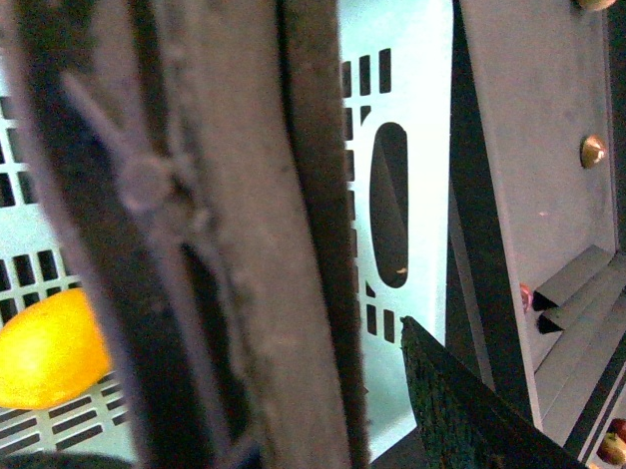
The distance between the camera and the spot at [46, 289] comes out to 268 mm.
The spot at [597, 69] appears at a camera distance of 927 mm.
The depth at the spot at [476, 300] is 584 mm.
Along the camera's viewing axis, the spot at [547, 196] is 781 mm out.
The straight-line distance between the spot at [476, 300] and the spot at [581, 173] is 543 mm.
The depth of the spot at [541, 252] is 780 mm.
